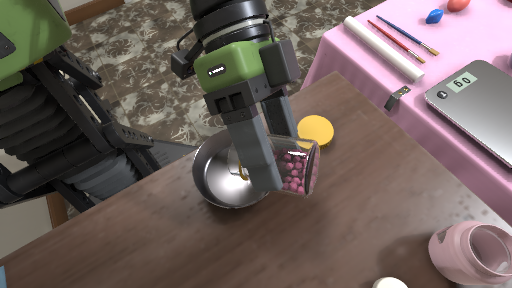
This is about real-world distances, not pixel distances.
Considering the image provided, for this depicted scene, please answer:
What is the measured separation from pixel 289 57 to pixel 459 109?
42.3cm

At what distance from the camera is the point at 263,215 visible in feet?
1.062

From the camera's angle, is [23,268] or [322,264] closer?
[322,264]

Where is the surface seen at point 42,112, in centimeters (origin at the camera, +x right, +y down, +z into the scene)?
(-38.4, -5.7, 46.5)

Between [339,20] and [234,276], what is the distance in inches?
74.52

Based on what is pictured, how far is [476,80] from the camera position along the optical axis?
19.69 inches

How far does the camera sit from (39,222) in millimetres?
1065

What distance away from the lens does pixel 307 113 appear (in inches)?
15.48

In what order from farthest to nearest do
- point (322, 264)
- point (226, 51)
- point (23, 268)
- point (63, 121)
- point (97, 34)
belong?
point (97, 34) → point (63, 121) → point (23, 268) → point (322, 264) → point (226, 51)

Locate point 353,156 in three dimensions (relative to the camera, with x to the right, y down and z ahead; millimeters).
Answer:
(133, 17, 353)

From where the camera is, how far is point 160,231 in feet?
1.061

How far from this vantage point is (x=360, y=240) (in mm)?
301

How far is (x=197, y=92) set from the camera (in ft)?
5.121

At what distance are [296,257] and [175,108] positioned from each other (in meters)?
1.365

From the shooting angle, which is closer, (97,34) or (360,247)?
(360,247)

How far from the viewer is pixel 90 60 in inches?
69.74

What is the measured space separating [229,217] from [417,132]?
418 mm

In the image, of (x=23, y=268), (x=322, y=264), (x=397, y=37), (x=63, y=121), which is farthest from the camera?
(x=397, y=37)

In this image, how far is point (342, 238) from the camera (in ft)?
0.997

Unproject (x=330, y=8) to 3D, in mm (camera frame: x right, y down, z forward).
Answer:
(534, -971, 1851)

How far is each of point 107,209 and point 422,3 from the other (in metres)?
0.816

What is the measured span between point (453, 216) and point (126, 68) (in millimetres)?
1869
